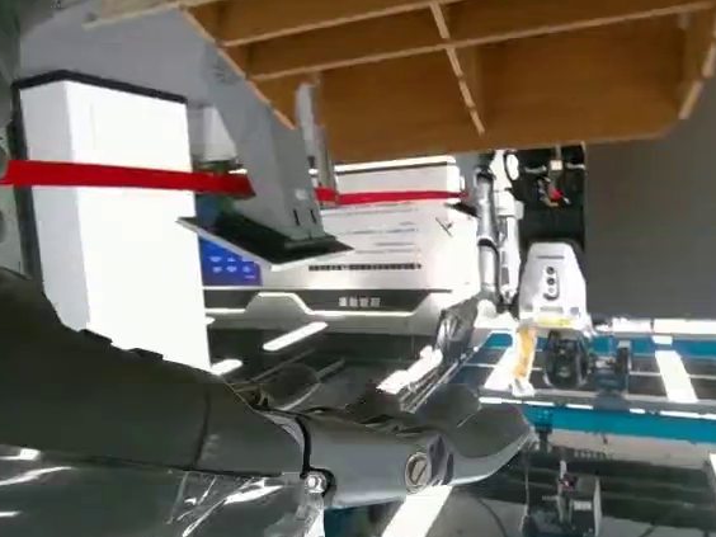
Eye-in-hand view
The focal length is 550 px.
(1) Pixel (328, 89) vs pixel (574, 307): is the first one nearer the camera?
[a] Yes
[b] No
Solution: a
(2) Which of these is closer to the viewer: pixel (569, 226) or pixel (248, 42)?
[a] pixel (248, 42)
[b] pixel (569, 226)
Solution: a
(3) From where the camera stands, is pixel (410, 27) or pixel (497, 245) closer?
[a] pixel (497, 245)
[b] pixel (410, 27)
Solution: b
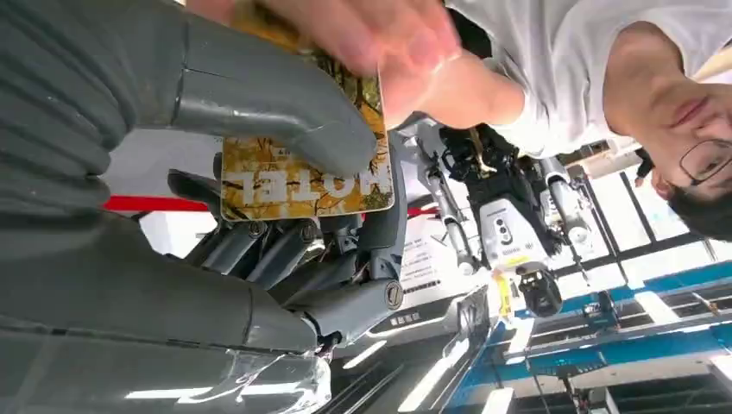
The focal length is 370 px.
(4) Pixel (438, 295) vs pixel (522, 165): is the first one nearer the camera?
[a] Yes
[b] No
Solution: b
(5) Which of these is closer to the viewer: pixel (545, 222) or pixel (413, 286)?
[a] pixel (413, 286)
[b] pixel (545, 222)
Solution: b
